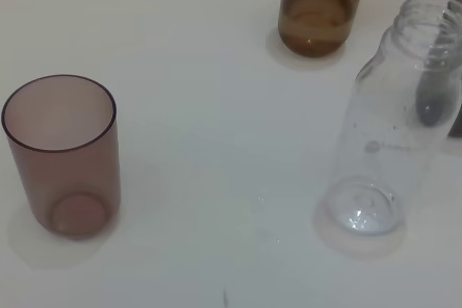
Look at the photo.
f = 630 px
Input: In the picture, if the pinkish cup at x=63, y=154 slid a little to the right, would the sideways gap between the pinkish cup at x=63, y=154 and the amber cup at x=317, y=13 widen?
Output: No
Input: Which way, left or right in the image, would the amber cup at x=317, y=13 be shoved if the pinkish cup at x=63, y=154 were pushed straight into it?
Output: Right
